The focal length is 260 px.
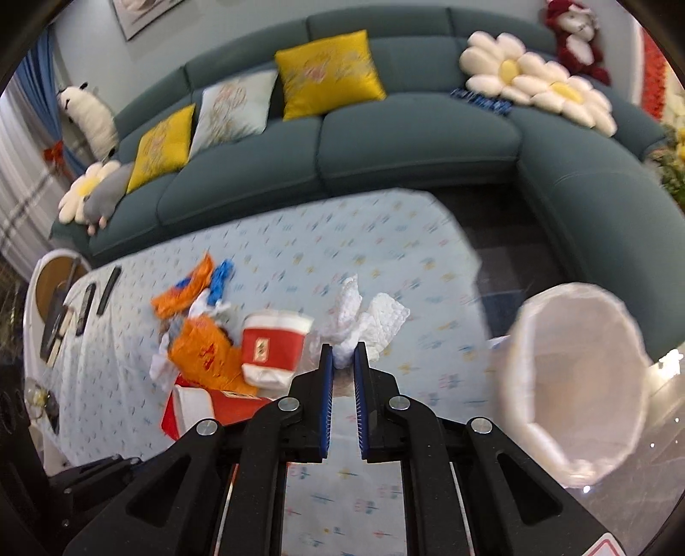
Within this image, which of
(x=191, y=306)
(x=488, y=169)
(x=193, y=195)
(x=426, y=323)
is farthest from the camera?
(x=193, y=195)

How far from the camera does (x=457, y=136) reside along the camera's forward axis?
0.681m

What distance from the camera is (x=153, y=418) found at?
0.953 ft

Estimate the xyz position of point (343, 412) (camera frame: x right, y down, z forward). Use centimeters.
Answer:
(-0.1, 13.5, 26.5)

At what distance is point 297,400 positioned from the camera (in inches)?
3.14

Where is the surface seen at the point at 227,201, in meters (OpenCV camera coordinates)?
(-0.411, -0.303, 0.834)

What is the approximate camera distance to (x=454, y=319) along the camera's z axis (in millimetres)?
299

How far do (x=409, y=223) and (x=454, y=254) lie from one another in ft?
0.299

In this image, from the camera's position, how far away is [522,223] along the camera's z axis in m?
0.902

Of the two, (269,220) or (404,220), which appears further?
(269,220)

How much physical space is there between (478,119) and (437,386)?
2.866ft

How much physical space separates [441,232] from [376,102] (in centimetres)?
79.3

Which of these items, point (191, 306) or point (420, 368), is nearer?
point (420, 368)

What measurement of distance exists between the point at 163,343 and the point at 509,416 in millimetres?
426

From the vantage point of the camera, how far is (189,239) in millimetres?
522

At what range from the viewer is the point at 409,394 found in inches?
10.29

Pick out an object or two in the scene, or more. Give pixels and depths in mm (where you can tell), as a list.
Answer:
- teal sofa (407, 141): 709 mm
- crumpled white tissue (360, 317)
- orange plastic bag (206, 355): 249 mm

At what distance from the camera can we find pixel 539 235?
852 mm
